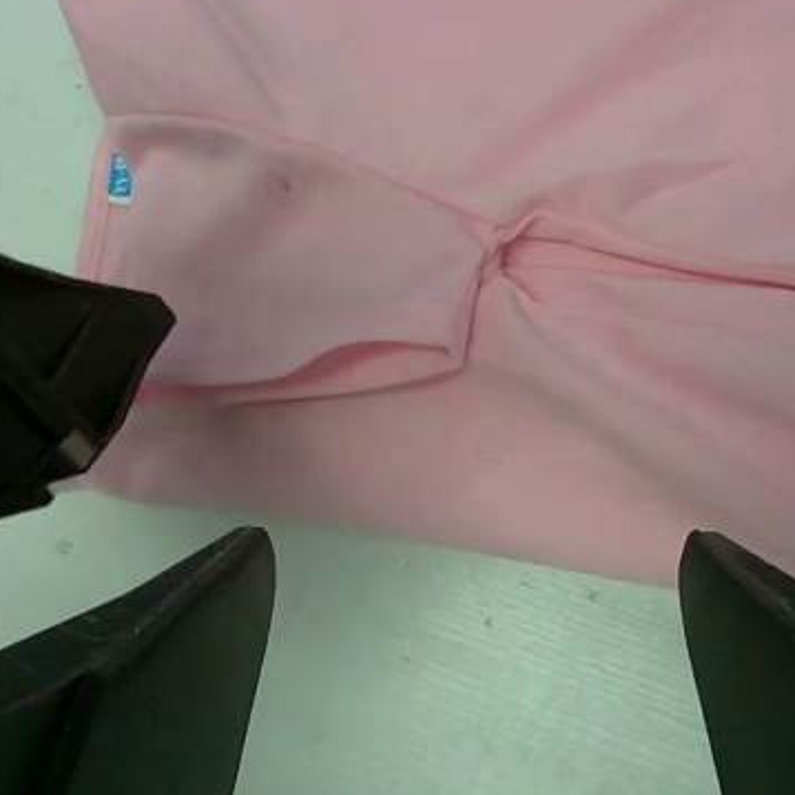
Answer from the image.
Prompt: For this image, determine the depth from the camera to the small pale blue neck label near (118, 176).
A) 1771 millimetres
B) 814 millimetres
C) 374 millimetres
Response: C)

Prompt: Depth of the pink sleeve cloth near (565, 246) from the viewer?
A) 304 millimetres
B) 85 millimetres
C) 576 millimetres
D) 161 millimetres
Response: A)

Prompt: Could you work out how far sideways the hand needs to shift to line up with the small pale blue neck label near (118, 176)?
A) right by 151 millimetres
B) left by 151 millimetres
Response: B)

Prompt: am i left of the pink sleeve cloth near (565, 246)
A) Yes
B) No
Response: A)

